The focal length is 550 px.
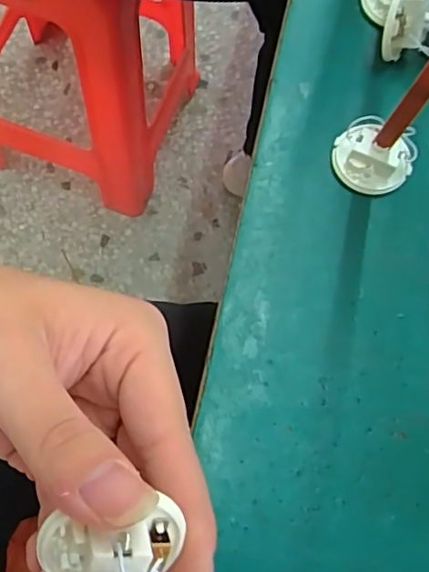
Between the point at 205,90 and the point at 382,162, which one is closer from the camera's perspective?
the point at 382,162

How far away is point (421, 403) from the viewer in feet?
0.872

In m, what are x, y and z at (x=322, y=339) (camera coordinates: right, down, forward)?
(0.050, 0.027, 0.270)

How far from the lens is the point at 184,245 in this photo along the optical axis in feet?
3.588

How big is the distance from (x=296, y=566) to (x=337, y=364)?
0.303 ft

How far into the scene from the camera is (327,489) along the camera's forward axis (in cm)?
24.8

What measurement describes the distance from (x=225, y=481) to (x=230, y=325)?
0.240ft

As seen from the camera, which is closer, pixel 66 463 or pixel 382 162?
pixel 66 463

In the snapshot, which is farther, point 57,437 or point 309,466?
point 309,466

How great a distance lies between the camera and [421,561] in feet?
0.795

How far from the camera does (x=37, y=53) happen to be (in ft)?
3.950

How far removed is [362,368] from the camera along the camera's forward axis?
0.879 feet

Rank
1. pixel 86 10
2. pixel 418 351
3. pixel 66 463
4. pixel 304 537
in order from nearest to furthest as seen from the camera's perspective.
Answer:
pixel 66 463
pixel 304 537
pixel 418 351
pixel 86 10

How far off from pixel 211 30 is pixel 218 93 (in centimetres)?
16.1

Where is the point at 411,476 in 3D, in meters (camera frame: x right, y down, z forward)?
(0.087, 0.086, 0.254)

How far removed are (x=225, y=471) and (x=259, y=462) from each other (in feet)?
0.052

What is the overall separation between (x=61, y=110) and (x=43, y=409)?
1147 mm

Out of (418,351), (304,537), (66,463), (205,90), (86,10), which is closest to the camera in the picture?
(66,463)

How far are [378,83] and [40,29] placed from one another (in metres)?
1.103

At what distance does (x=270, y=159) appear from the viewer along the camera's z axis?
0.990 ft

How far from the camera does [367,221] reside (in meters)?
0.294

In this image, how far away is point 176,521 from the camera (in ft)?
0.459

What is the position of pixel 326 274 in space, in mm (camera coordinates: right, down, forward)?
(54, -5, 280)
